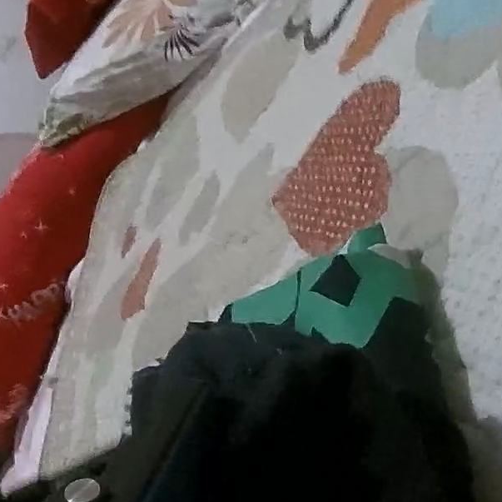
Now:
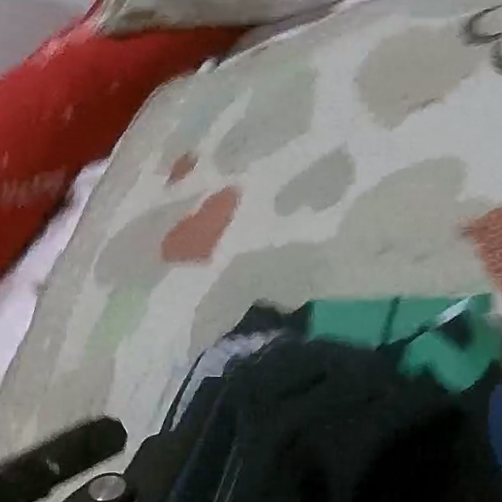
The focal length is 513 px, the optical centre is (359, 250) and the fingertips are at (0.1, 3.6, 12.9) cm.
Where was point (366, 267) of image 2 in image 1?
[220, 260]
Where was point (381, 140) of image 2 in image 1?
[236, 152]
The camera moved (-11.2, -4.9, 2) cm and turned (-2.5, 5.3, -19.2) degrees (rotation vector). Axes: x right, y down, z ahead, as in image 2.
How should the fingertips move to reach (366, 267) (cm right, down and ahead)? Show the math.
In image 1: (220, 260)
Lens distortion: small
Without the rotation = (220, 260) rotated by (2.5, -5.3, 19.2) degrees = (177, 182)
Disparity in x = 177 - 366 = -189 px
Pixels from centre = 177 - 359 = -182 px
Depth = (focal length * move right - pixels from centre * move ahead) / disparity = (513 * (-11.2) - (-182) * 2) / (-189) = (-5745.6 - (-364)) / (-189) = -5381.6 / (-189) = 28.5 cm
Right of the camera = (x - centre x) * depth / focal length = (366 - 359) * 28.5 / 513 = 0.4 cm
Down from the camera = (y - centre y) * depth / focal length = (267 - 250) * 28.5 / 513 = 0.9 cm
From the fingertips = (right, down, depth) - fingertips = (0.4, 0.9, 28.5) - (0.1, 3.6, 12.9) = (0.3, -2.7, 15.6) cm
Between the fingers? no
